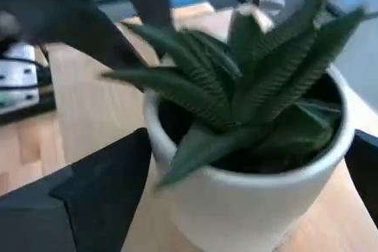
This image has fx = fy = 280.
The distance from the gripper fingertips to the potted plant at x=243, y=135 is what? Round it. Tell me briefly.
About 1 inch straight-line.
